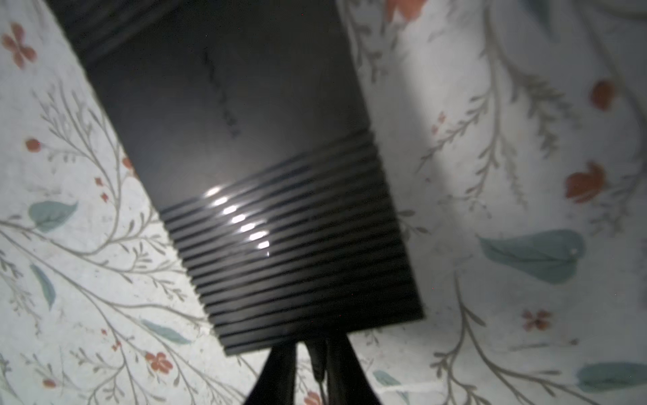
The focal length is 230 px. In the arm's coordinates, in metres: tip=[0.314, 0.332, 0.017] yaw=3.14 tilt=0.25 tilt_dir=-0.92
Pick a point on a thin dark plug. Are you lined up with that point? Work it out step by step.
Thin dark plug: pixel (317, 361)
Spot straight below the gripper: (309, 326)
Offset right in the picture ≈ 0.005 m
Offset up in the picture ≈ -0.001 m
Picture right, in the arm's axes = (cos(yaw), sin(yaw)) = (cos(3.14), sin(3.14)) = (-1.000, 0.002)
Picture up, in the arm's axes = (-sin(yaw), cos(yaw)) = (-0.002, -1.000)
Move = offset right * picture right + offset up * picture up = 0.005 * (-1.000, 0.002) + (-0.001) * (-0.002, -1.000) = (-0.005, 0.001) m
New position = tip + move = (0.314, 0.332) + (-0.005, 0.001) = (0.309, 0.333) m
Distance to move = sqrt((-0.005)^2 + 0.001^2) = 0.005 m
Lined up (within 0.02 m)? 0.005 < 0.02, so yes
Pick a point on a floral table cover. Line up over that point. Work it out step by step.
Floral table cover: pixel (507, 147)
Spot straight below the gripper: (309, 326)
Offset right in the picture ≈ 0.064 m
Offset up in the picture ≈ 0.069 m
Picture right, in the arm's axes = (cos(yaw), sin(yaw)) = (cos(3.14), sin(3.14)) = (-1.000, 0.002)
Picture up, in the arm's axes = (-sin(yaw), cos(yaw)) = (-0.002, -1.000)
Move = offset right * picture right + offset up * picture up = 0.064 * (-1.000, 0.002) + 0.069 * (-0.002, -1.000) = (-0.064, -0.069) m
New position = tip + move = (0.314, 0.332) + (-0.064, -0.069) = (0.250, 0.263) m
Distance to move = sqrt((-0.064)^2 + (-0.069)^2) = 0.094 m
Lined up to begin with (within 0.02 m)? 0.094 >= 0.02, so no
